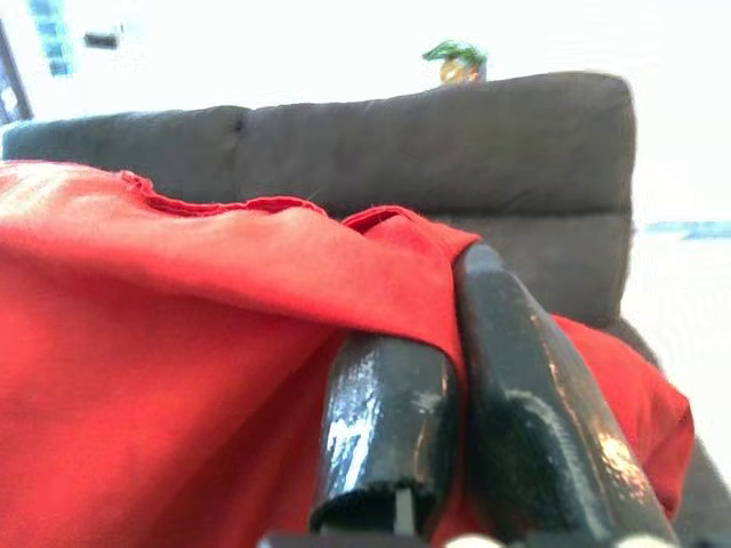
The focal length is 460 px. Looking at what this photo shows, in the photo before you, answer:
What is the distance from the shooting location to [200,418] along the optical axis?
3.07 inches

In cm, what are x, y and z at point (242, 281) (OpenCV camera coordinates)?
(-1.8, 0.2, 6.8)

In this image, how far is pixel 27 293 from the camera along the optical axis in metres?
0.088

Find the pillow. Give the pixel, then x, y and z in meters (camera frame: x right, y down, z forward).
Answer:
(147, 343), at (-0.040, 0.014, 0.083)

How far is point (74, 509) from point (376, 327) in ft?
0.206

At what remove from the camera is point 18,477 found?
0.263 feet

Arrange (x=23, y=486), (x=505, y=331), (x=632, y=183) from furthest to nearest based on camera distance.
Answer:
(x=632, y=183) > (x=23, y=486) > (x=505, y=331)

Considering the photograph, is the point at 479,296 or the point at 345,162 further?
the point at 345,162

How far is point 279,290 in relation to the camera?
6.5cm

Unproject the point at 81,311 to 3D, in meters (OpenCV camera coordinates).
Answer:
(-0.054, 0.009, 0.087)

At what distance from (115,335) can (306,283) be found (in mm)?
44

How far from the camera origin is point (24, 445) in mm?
82

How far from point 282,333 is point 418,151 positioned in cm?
72.4

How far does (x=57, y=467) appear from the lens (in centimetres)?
8.0

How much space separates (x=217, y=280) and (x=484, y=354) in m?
0.041

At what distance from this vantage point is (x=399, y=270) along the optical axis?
0.069 metres

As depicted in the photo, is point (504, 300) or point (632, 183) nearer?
point (504, 300)

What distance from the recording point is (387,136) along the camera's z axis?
2.525ft
